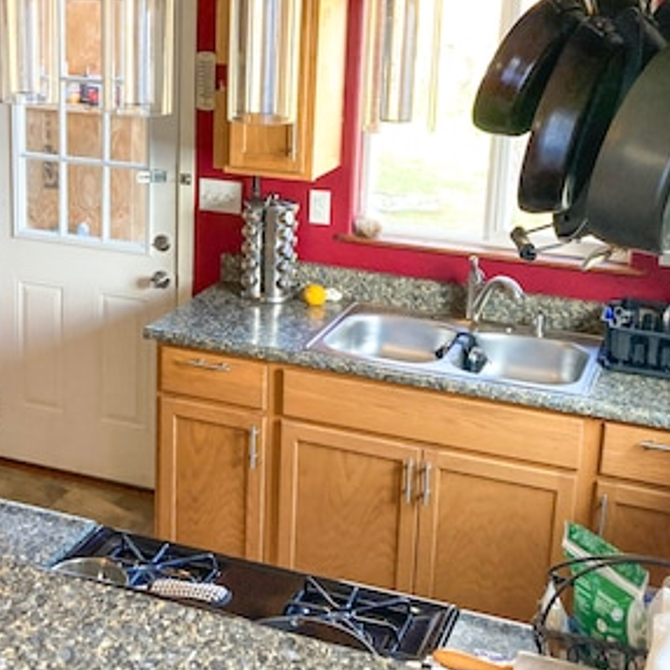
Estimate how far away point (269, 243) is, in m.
4.004
